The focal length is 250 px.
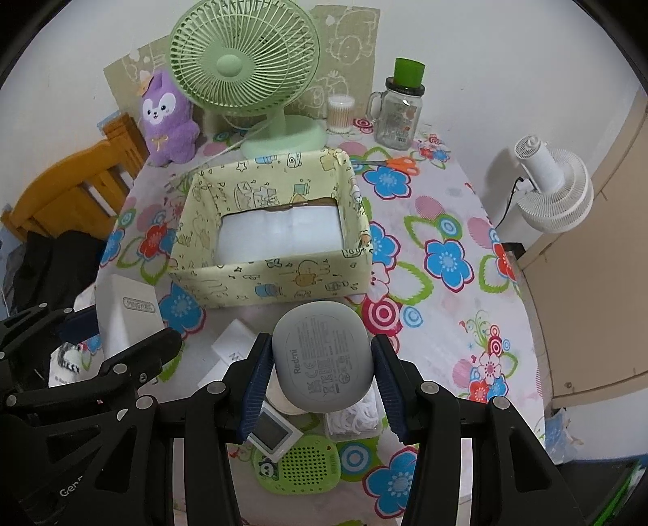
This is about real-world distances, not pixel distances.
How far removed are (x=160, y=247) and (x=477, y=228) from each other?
521mm

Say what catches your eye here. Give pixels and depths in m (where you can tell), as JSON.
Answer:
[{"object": "power bank", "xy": [130, 312], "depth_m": 0.104}, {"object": "green speaker", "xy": [300, 465], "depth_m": 0.206}, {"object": "white cable", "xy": [357, 419]}, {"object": "white charger", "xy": [231, 348], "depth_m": 0.248}]

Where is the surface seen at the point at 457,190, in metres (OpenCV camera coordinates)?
(0.247, -0.159, 0.389)

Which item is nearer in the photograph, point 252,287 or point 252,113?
point 252,287

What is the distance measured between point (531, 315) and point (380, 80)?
4.437 feet

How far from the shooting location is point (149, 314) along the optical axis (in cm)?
11.9

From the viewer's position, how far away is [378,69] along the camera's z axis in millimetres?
388

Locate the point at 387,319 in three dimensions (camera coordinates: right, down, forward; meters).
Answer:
(0.078, 0.051, 0.288)

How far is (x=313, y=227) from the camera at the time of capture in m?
0.34

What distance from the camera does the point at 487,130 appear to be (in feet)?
1.67

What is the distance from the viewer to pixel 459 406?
0.206 feet

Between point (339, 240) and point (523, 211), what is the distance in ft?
2.04

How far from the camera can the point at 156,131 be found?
356 mm

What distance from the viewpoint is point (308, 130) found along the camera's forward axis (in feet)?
1.42

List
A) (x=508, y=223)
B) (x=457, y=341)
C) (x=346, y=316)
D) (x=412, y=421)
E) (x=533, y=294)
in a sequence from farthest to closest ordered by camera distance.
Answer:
(x=533, y=294) → (x=508, y=223) → (x=457, y=341) → (x=346, y=316) → (x=412, y=421)

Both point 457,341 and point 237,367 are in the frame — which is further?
point 457,341

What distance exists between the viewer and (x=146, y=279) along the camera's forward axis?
0.31 m

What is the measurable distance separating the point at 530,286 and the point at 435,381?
4.359ft
